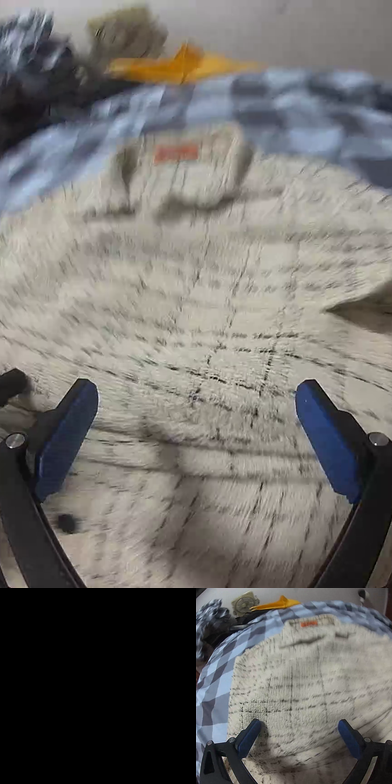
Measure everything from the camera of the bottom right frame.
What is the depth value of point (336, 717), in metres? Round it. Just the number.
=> 0.11
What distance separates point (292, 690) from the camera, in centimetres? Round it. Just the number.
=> 14
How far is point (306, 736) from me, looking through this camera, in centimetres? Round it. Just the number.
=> 10
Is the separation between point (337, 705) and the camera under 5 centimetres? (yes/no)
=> no
